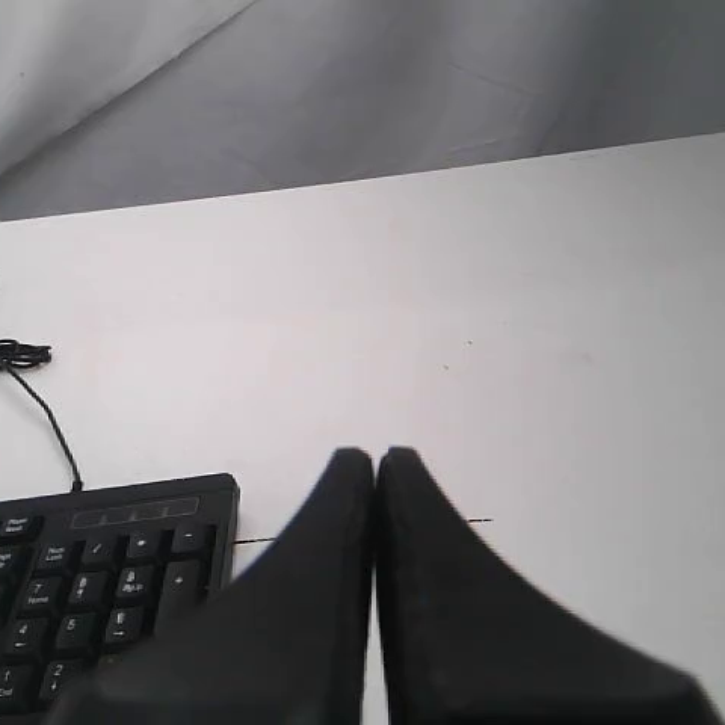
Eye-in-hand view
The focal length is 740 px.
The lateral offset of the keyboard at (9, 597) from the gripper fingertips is 14.3cm left.
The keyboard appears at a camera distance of 30.5cm.
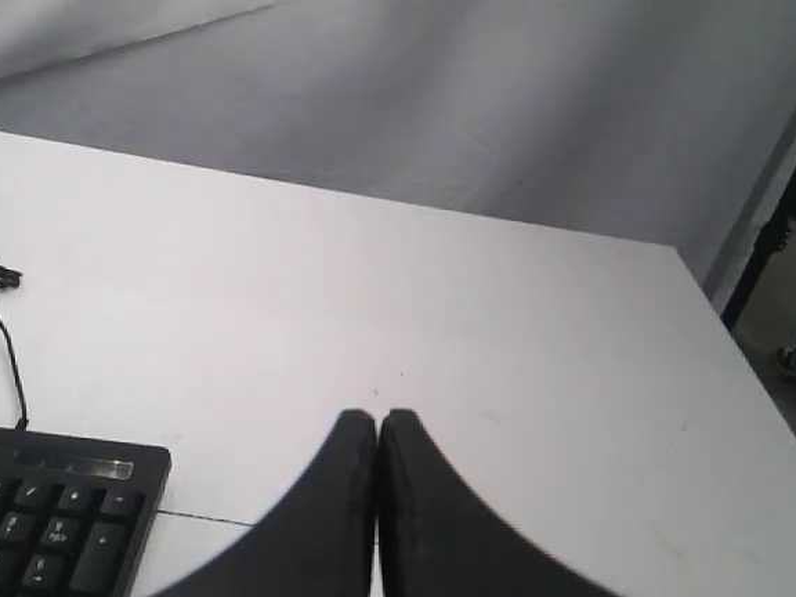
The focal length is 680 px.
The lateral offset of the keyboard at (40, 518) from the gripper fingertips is 14.5cm left.
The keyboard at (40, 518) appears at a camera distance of 30.6cm.
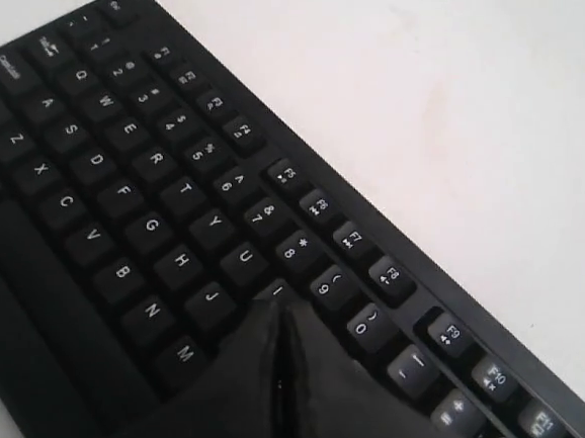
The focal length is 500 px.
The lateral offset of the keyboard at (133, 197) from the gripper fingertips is 5.5cm left.
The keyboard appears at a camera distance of 19.5cm.
